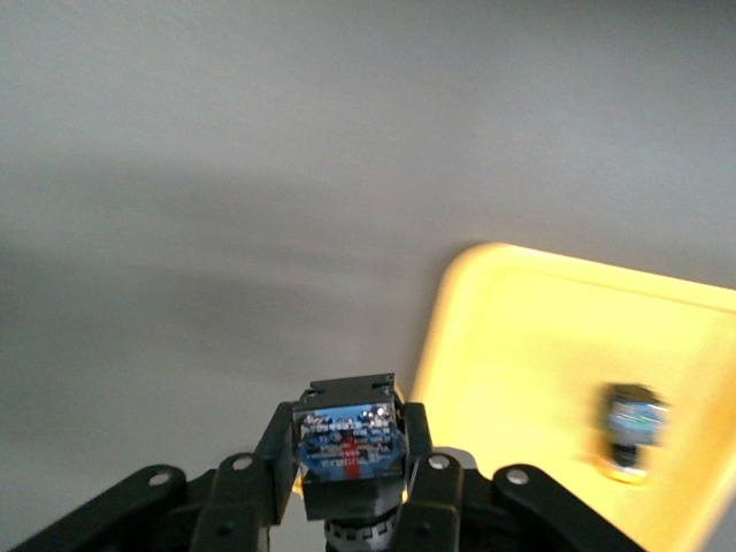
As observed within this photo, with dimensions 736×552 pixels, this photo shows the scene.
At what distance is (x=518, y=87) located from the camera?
0.297 m

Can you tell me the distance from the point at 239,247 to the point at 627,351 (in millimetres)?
318

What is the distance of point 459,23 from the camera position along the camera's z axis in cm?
28.6

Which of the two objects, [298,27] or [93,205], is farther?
[93,205]

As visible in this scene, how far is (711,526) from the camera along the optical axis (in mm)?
410

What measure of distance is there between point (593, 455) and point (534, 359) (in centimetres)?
11.6

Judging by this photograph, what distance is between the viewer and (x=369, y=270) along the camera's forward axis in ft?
1.129

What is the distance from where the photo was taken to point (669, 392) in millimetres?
365

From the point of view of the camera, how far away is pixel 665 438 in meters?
0.380

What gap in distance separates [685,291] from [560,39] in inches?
7.67

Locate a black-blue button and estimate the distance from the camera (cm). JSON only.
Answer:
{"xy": [347, 442], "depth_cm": 14.2}

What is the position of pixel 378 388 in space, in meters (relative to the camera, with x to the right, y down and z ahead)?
(0.003, 0.039, 0.159)

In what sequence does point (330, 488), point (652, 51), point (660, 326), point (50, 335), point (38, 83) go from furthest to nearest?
point (50, 335), point (660, 326), point (38, 83), point (652, 51), point (330, 488)

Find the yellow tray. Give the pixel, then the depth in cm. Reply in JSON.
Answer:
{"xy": [552, 346], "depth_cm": 35.6}

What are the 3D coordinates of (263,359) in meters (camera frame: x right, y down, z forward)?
(-0.091, 0.069, 0.376)

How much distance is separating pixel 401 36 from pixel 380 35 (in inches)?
0.57

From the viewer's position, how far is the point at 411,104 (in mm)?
304

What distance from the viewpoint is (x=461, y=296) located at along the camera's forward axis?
0.314 metres

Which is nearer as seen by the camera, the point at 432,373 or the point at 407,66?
the point at 407,66
